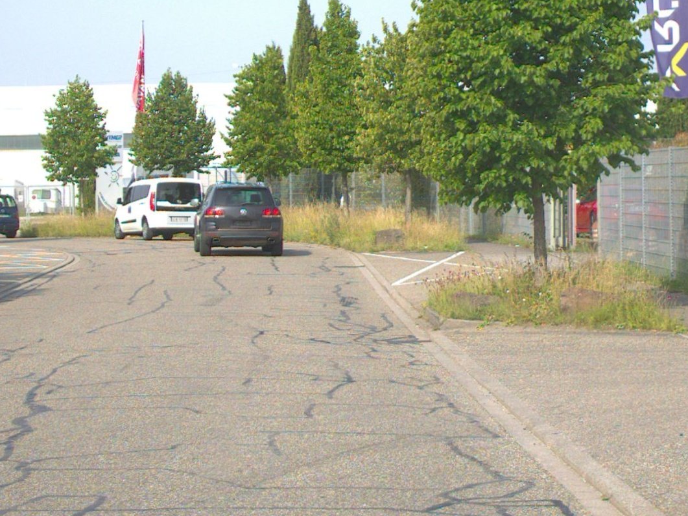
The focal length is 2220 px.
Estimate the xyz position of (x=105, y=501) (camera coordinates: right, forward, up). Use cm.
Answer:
(-125, 1167, -127)

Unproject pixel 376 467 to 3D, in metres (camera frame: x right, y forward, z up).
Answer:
(0.19, 13.21, -1.24)

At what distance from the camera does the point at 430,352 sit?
22.9 metres

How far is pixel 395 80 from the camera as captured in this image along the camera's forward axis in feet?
175

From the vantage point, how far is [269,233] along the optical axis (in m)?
50.4

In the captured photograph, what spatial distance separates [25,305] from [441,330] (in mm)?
8805

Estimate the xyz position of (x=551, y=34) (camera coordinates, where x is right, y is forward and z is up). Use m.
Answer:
(2.43, 26.05, 2.61)

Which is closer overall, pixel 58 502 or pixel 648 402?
pixel 58 502

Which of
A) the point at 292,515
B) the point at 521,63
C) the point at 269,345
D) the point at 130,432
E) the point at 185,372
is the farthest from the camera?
the point at 521,63

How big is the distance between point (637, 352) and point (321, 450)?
7.76 metres

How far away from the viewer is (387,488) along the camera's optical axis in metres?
12.2

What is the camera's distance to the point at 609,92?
2675 cm

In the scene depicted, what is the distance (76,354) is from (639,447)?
9839 mm

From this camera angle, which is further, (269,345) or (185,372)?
(269,345)

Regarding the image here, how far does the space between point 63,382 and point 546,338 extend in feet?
20.8

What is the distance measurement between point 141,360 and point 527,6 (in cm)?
737

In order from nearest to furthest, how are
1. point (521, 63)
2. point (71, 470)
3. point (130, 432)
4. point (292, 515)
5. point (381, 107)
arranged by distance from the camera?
point (292, 515), point (71, 470), point (130, 432), point (521, 63), point (381, 107)

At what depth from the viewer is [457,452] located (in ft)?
46.4

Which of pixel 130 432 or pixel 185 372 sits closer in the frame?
pixel 130 432

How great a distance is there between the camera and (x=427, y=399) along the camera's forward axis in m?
17.7

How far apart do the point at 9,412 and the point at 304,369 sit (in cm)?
441

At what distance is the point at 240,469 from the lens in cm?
1307

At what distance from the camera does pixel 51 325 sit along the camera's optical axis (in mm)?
27527
